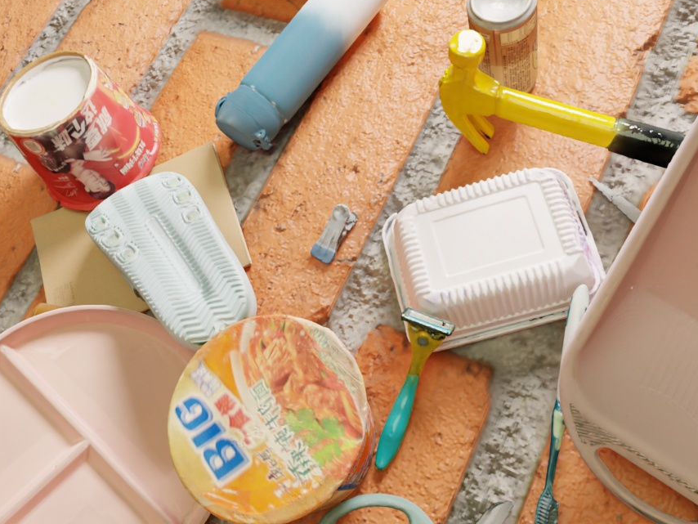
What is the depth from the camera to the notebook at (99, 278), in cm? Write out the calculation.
Edge pixels: (43, 285), (233, 201)
Real span across the line of sight ≈ 20.8 cm
Span in the image = √((233 − 43)² + (285 − 201)²) = 208 px
Focal length ≈ 750 px
Distance = focal length × real span / span in the image = 750 × 20.8 / 208 = 75.0 cm
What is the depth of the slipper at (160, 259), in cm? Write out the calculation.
Edge pixels: (126, 186), (216, 334)
Real span across the line of sight ≈ 15.7 cm
Span in the image = √((216 − 126)² + (334 − 186)²) = 173 px
Distance = focal length × real span / span in the image = 750 × 15.7 / 173 = 68.1 cm
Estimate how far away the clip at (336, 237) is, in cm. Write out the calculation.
Edge pixels: (349, 208), (318, 260)
Real span across the line of sight ≈ 5.6 cm
Span in the image = √((349 − 318)² + (260 − 208)²) = 61 px
Distance = focal length × real span / span in the image = 750 × 5.6 / 61 = 68.9 cm
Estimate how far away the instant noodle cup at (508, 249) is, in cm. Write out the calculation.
Edge pixels: (394, 285), (591, 232)
Real span across the line of sight ≈ 17.1 cm
Span in the image = √((591 − 394)² + (285 − 232)²) = 204 px
Distance = focal length × real span / span in the image = 750 × 17.1 / 204 = 62.9 cm
